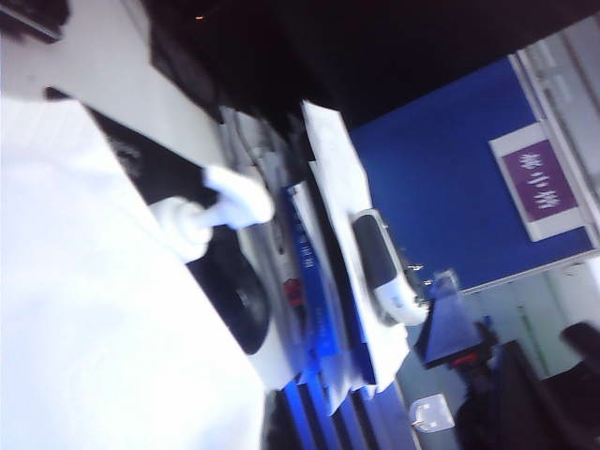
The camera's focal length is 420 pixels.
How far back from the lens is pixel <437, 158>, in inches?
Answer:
Around 29.1 inches
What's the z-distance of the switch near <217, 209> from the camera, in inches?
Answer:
Around 6.9 inches
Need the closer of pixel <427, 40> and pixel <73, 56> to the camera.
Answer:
Pixel <73, 56>
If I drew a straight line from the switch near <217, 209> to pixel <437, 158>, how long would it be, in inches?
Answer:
Around 24.9 inches
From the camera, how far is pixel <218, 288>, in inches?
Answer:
Around 16.4 inches
